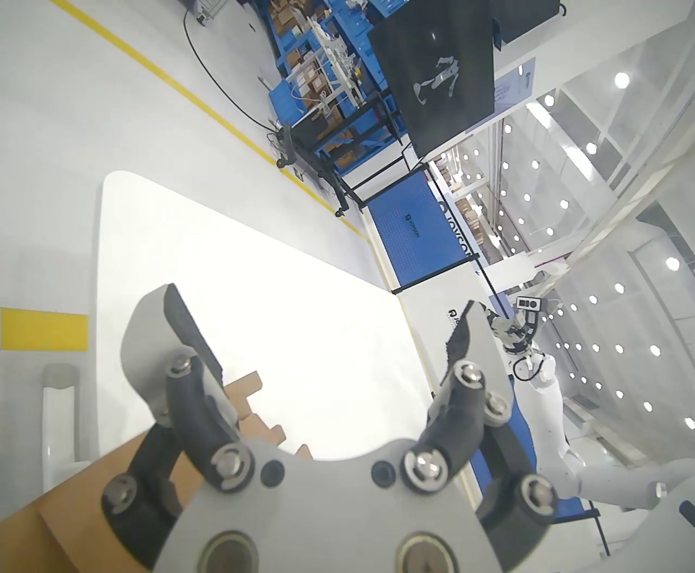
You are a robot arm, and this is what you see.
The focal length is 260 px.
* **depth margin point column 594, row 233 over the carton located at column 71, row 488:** 396.4 cm
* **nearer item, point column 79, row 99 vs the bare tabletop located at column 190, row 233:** the bare tabletop located at column 190, row 233
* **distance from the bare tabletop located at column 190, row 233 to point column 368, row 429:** 42.1 cm
